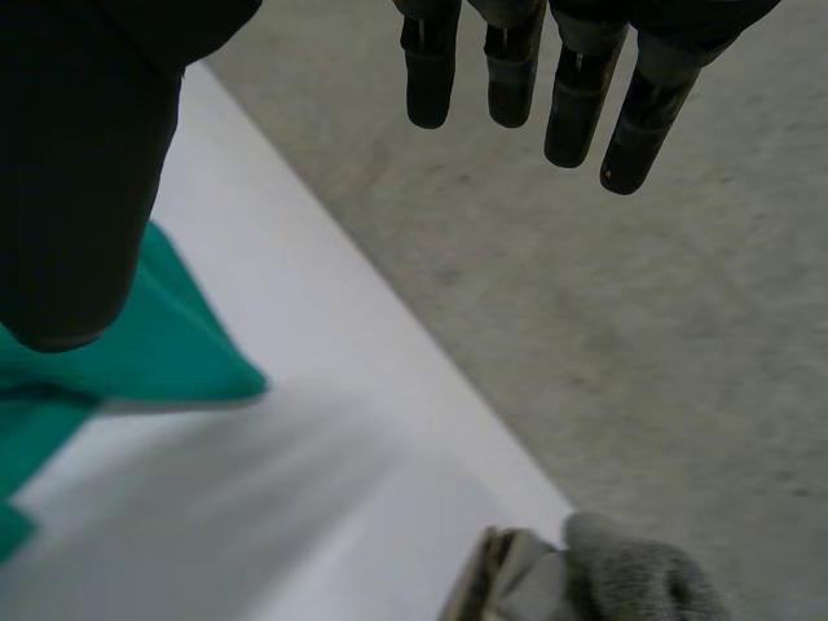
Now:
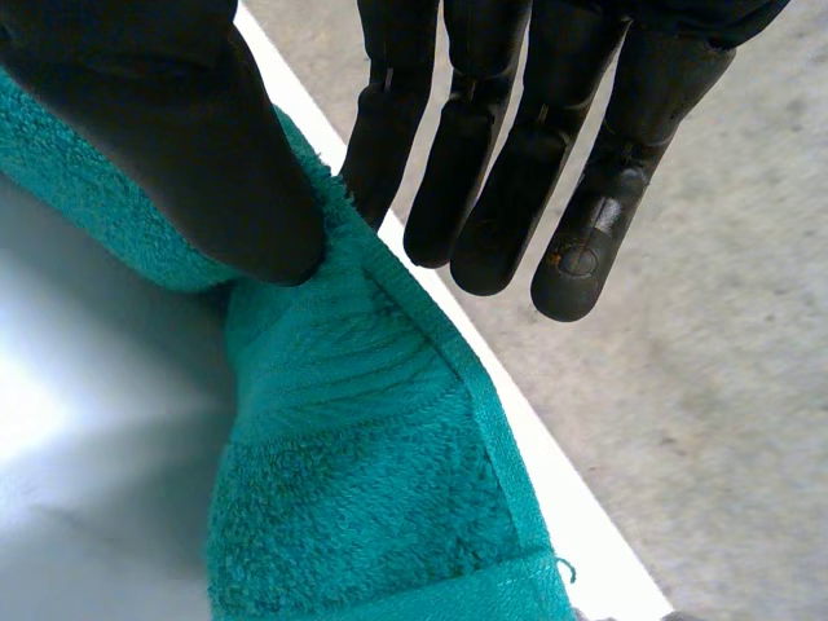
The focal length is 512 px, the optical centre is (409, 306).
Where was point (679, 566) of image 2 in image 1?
[594, 493]
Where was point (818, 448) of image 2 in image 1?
[701, 371]
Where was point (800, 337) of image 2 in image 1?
[680, 274]
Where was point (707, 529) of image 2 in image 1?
[616, 457]
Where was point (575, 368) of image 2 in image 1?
[491, 323]
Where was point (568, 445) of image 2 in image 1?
[491, 396]
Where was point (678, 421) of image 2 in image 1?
[585, 361]
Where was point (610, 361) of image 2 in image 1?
[521, 313]
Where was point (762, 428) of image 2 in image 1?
[656, 360]
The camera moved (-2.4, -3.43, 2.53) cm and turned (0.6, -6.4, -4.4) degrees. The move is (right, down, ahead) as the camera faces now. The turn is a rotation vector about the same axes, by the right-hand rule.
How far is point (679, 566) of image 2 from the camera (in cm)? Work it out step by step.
In image 1: (594, 493)
Lens distortion: small
Corrected for the turn = (594, 493) rotated by (-0.6, 6.4, 4.4) degrees = (646, 525)
Disparity in y = 525 - 566 = -41 px
Pixels from centre = 525 - 306 = 219 px
Depth = (focal length * move down - pixels from centre * move ahead) / disparity = (512 * (-3.43) - 219 * 2.53) / (-41) = (-1756.16 - 554.07) / (-41) = -2310.23 / (-41) = 56.3 cm
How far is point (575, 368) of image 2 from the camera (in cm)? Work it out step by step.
In image 1: (491, 323)
Lens distortion: small
Corrected for the turn = (491, 323) rotated by (-0.6, 6.4, 4.4) degrees = (549, 337)
Disparity in y = 337 - 368 = -31 px
Pixels from centre = 337 - 306 = 31 px
Depth = (focal length * move down - pixels from centre * move ahead) / disparity = (512 * (-3.43) - 31 * 2.53) / (-31) = (-1756.16 - 78.43) / (-31) = -1834.59 / (-31) = 59.2 cm
